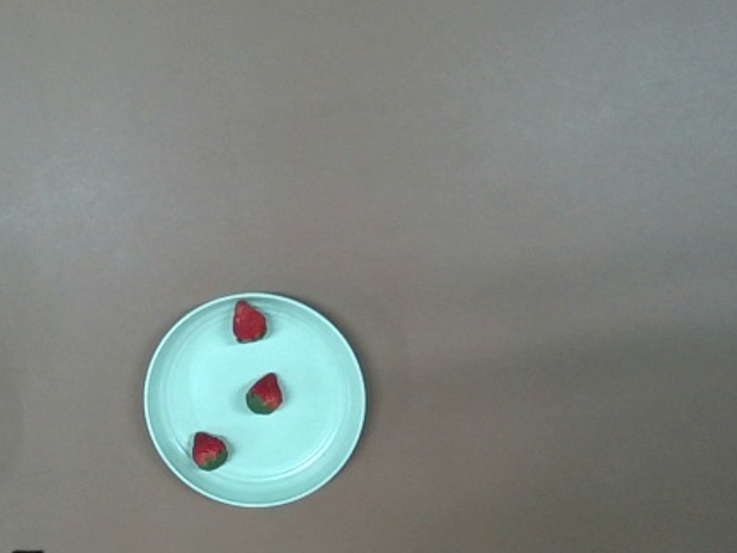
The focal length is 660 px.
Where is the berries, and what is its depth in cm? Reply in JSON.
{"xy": [249, 322], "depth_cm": 58.1}
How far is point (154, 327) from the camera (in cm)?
60.7
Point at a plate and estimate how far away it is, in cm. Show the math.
Position in the image: (191, 381)
Edges: (143, 400), (366, 400)
Size in the image = 366 − 143 = 223 px
Physical size ≈ 20.2 cm
Depth = focal length × physical size ÷ size in the image = 660 × 20.2 ÷ 223 = 59.8 cm
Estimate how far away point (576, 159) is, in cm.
57.9
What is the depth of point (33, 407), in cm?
62.1
